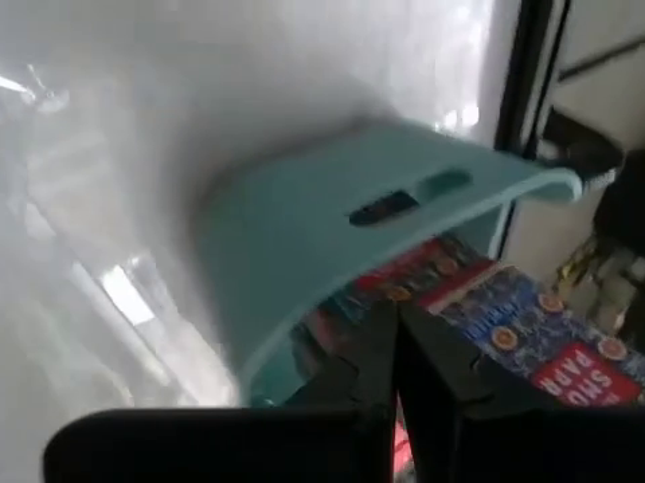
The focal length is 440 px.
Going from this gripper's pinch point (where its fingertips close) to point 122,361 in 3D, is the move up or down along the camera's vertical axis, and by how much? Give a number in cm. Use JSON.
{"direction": "down", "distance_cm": 3.6}

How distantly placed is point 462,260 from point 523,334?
0.110 feet

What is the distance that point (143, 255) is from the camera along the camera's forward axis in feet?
0.578

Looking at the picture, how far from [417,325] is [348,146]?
0.108 metres

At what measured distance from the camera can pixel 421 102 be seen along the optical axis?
0.204 meters

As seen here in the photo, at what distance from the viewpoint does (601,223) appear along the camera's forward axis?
285.9 centimetres

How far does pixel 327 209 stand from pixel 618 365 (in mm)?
97

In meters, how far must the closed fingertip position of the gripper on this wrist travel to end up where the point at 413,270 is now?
0.042

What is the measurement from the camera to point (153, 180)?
0.160m

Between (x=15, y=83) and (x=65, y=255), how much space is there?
0.198ft

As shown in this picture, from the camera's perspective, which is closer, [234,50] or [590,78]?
[234,50]

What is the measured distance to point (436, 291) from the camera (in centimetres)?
13.8

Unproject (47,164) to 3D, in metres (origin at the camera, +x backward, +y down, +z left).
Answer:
(-0.139, -0.023, 0.083)

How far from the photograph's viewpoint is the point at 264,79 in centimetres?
15.8

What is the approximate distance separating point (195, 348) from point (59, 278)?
0.079m

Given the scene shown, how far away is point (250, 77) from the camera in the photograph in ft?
0.508

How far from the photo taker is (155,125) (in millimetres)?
149

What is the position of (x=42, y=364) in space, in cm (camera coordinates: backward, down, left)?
(-18.2, 4.9, 11.1)

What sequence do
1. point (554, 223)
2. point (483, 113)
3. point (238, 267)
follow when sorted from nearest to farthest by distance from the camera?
point (238, 267) → point (483, 113) → point (554, 223)

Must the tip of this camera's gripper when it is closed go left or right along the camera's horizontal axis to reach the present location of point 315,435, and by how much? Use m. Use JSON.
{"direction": "left", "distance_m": 0.020}

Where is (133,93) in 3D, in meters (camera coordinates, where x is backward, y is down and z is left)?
(-0.139, -0.046, 0.058)

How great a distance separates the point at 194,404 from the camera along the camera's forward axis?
0.826 ft

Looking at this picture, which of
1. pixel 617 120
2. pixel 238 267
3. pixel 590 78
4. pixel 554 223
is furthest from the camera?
pixel 554 223

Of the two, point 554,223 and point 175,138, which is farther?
point 554,223

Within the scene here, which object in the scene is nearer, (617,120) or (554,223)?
(617,120)

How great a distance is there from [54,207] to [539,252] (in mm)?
2966

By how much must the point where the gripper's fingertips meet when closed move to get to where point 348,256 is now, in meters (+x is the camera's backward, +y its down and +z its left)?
(-0.009, -0.015, 0.012)
